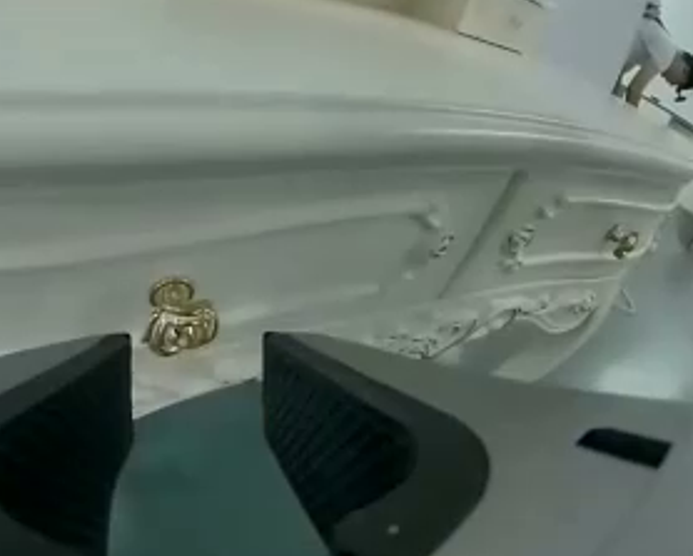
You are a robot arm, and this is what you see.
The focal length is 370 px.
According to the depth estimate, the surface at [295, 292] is 0.190 m from the camera.
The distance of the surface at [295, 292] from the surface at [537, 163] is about 0.148 m.
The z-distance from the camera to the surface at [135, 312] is 0.137 m.
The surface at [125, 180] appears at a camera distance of 0.082 m.
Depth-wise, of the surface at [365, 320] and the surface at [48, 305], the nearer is the surface at [48, 305].
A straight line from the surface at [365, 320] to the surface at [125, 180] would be 0.193 m long.
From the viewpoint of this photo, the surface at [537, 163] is 0.206 m away.
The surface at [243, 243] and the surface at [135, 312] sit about 0.051 m from each other.
